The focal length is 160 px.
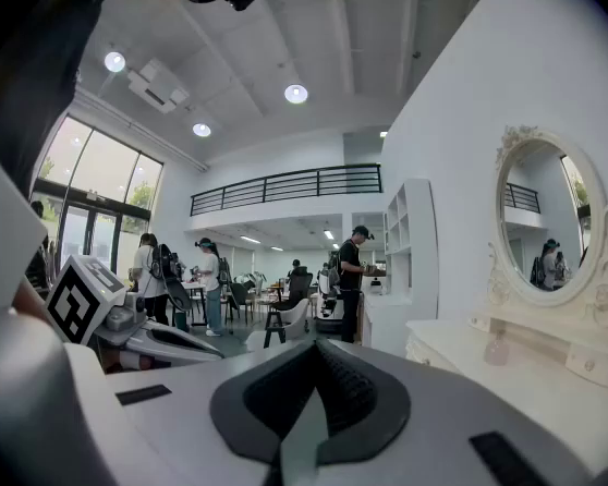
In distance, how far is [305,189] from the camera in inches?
157.06

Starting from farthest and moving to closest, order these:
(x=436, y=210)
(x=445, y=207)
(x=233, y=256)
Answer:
1. (x=233, y=256)
2. (x=436, y=210)
3. (x=445, y=207)

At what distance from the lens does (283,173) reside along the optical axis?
13.858 ft

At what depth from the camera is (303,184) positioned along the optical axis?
4027 millimetres

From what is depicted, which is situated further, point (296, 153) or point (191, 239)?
point (191, 239)

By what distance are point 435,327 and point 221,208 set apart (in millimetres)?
5254

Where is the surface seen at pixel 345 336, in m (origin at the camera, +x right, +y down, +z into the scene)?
(0.545, 1.234, 1.934)

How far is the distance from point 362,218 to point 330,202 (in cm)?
84.9

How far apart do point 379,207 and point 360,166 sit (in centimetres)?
121.4

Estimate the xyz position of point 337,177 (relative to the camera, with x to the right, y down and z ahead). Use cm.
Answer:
(79.1, -162.1, 385.8)

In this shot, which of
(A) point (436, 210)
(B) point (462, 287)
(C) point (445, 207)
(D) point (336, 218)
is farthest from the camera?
(D) point (336, 218)

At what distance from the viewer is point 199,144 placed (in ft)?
16.273

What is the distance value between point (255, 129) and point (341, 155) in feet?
9.135

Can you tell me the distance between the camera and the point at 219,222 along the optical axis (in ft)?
15.007

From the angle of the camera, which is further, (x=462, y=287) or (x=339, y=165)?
(x=339, y=165)

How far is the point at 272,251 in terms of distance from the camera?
599.4cm

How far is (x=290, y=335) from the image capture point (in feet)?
3.741

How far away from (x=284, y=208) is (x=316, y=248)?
7.190 ft

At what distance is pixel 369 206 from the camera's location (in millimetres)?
3446

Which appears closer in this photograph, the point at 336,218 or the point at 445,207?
the point at 445,207

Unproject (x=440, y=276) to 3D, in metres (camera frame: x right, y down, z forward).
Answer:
(1.117, 0.256, 1.075)

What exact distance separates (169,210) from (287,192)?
3664 mm

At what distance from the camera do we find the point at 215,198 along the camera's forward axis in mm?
4800
